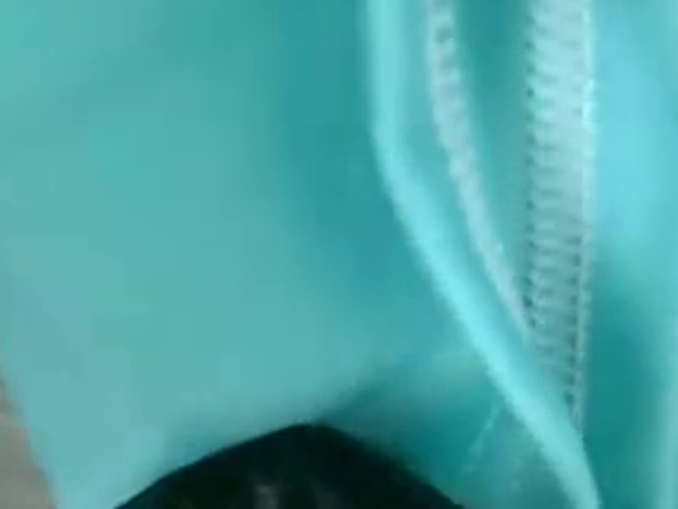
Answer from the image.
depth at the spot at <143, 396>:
11.7 cm
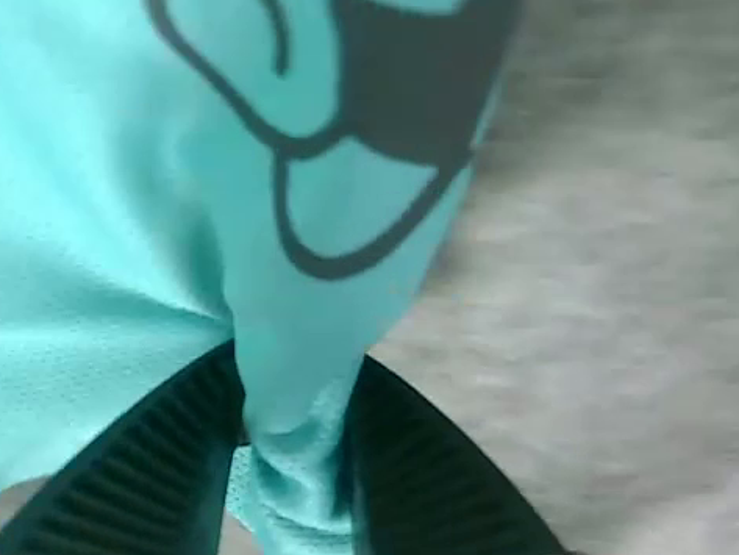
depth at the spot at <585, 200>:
13.5 cm
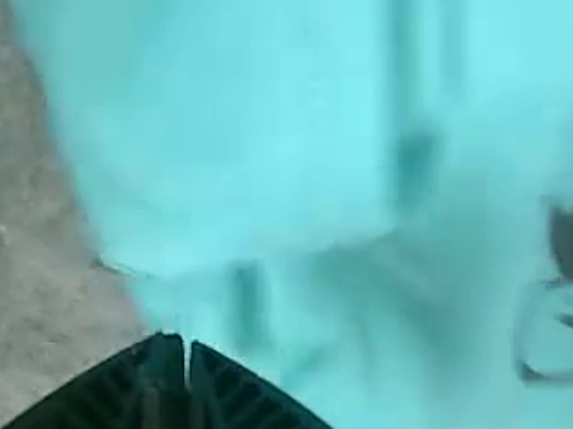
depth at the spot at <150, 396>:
11.4 cm
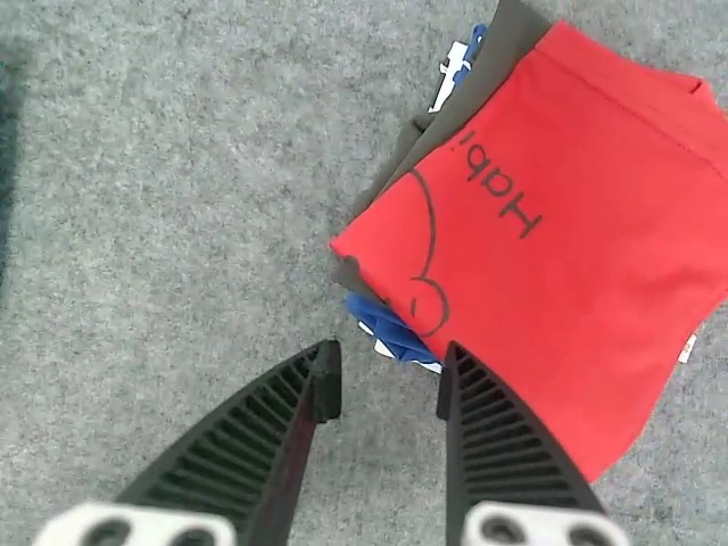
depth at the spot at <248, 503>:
8.2 cm
